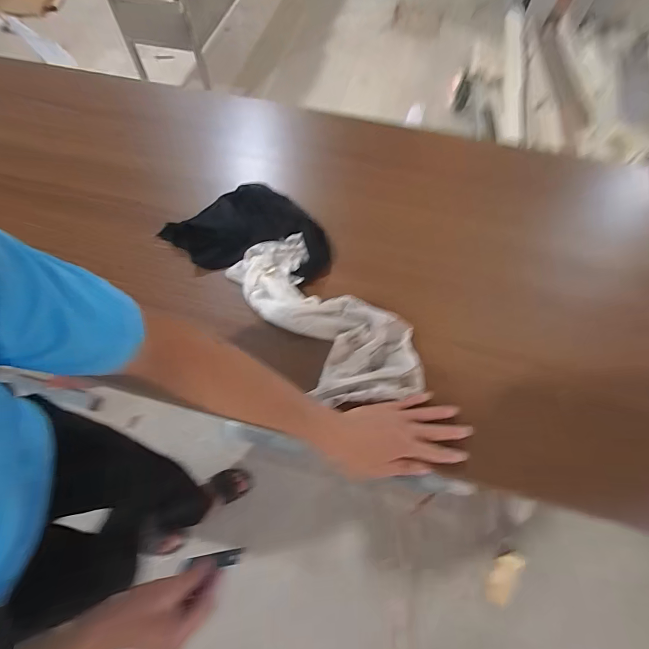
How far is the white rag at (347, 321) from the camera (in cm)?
56.2
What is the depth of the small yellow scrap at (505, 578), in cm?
115.1
